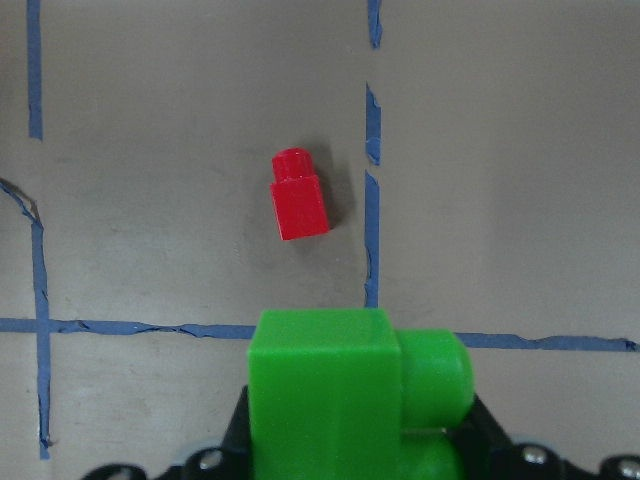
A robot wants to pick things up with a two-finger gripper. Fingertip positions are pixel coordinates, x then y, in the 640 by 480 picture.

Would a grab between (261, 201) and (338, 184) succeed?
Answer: Yes

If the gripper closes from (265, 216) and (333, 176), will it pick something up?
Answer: Yes

